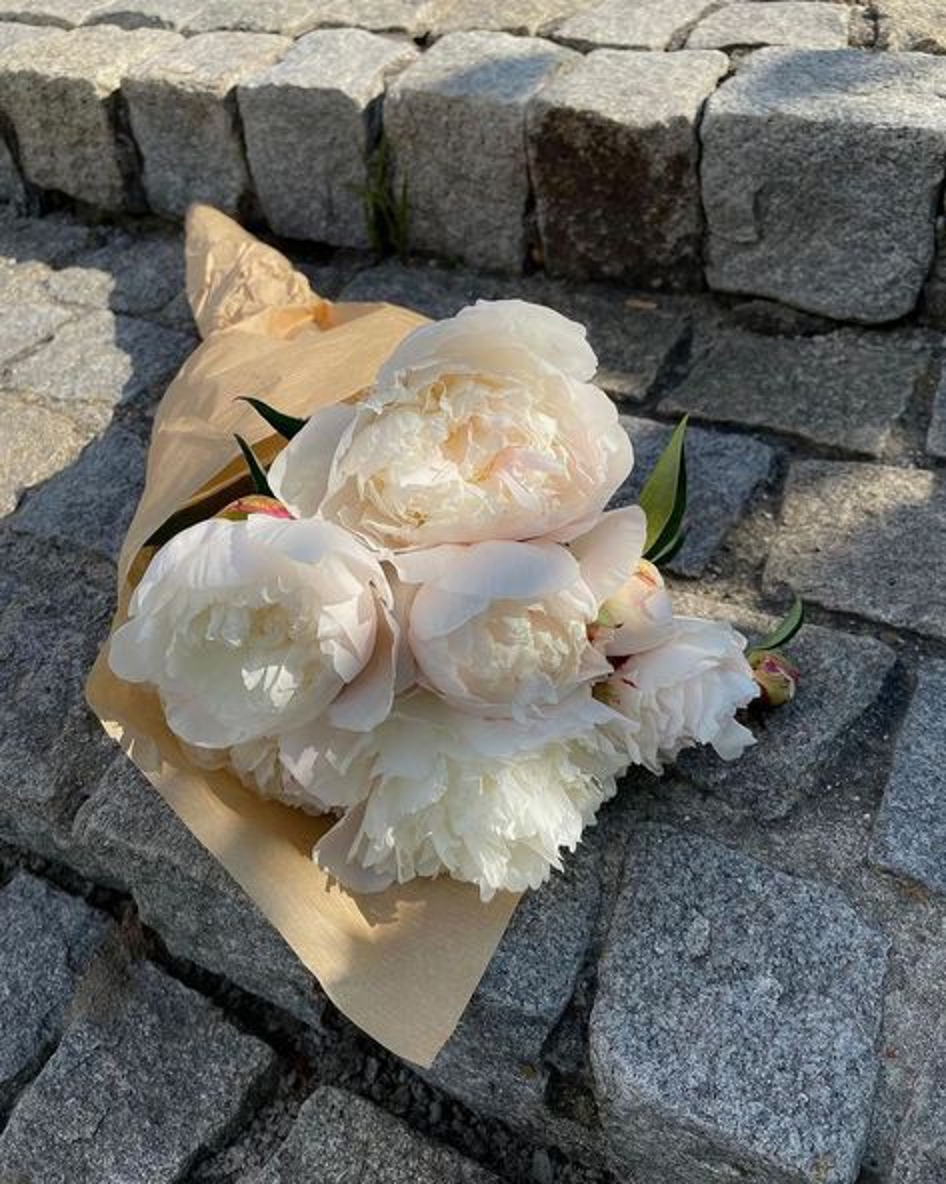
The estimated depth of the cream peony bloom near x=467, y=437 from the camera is 827 mm.
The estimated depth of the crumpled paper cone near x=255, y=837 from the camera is 867 mm.
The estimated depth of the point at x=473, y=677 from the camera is 796 mm.
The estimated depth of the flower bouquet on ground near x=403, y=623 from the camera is 816 mm.
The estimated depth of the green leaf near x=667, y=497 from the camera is 945 mm.
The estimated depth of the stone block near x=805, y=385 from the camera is 1202 mm.
